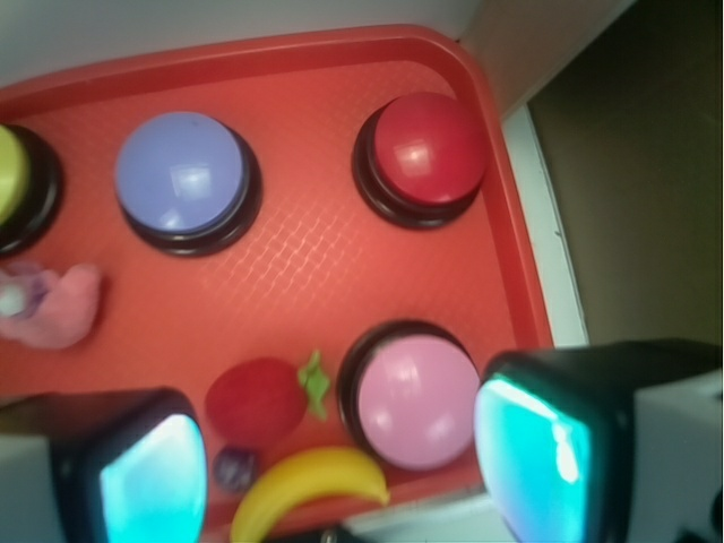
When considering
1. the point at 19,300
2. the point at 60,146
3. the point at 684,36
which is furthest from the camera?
the point at 60,146

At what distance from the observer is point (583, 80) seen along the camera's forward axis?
222mm

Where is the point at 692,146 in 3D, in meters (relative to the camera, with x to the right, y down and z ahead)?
(0.174, -0.065, 0.166)

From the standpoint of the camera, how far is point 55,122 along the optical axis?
0.23m

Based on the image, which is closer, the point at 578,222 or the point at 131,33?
the point at 131,33

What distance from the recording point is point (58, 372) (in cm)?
21.0

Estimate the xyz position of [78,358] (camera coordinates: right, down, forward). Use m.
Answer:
(-0.157, 0.048, 0.212)

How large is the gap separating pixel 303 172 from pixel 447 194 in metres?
0.09

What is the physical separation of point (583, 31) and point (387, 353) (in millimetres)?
189

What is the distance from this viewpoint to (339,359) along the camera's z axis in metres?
0.23

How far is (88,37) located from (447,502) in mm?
359

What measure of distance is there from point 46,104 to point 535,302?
340mm

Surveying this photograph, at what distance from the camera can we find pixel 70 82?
8.56 inches

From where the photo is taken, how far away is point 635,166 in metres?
0.20

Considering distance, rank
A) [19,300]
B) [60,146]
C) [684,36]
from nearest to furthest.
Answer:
[684,36], [19,300], [60,146]

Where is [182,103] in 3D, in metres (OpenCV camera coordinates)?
(-0.105, -0.113, 0.237)

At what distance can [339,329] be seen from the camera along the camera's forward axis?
0.758 ft

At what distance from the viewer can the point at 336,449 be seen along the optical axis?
0.709 ft

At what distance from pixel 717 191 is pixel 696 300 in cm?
5.8

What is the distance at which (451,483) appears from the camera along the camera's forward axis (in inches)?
8.73

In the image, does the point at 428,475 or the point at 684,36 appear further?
the point at 428,475

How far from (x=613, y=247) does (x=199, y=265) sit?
258 millimetres
